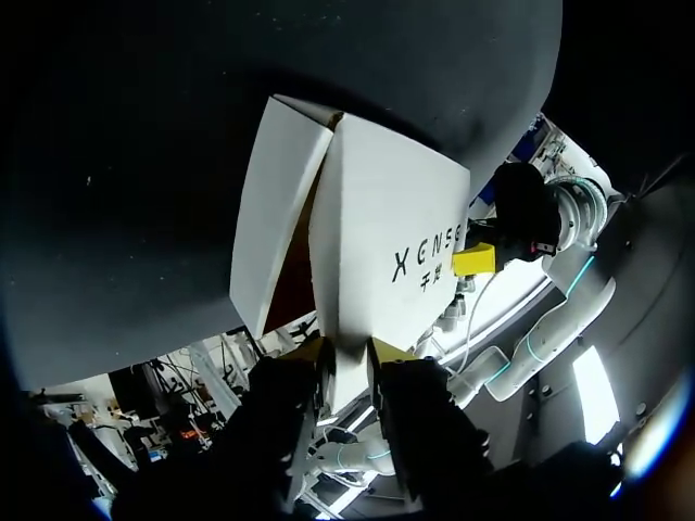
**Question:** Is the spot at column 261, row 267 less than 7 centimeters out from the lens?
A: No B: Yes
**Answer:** A

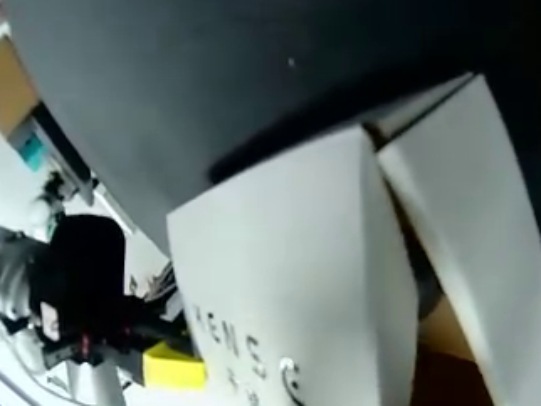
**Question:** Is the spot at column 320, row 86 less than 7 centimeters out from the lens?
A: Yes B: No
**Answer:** B

